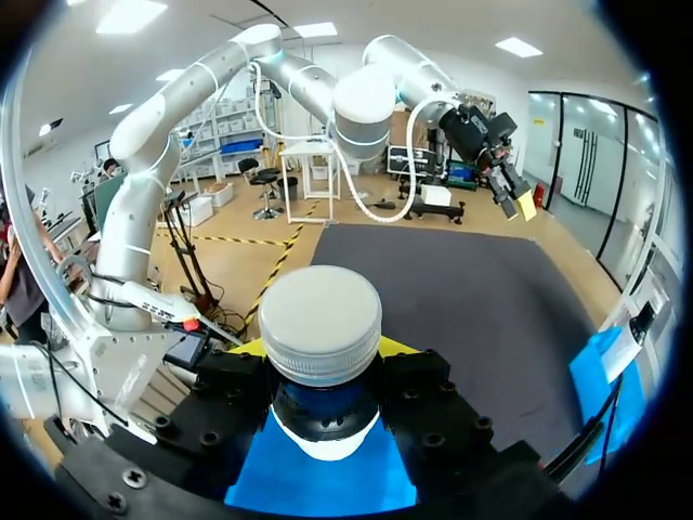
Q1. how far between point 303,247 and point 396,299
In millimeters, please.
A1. 1549

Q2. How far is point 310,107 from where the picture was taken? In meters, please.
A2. 0.40

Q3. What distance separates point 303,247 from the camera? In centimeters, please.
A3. 188

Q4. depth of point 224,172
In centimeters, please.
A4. 393

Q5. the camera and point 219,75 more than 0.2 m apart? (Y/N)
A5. Y

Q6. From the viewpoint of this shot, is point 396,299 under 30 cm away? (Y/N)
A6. N

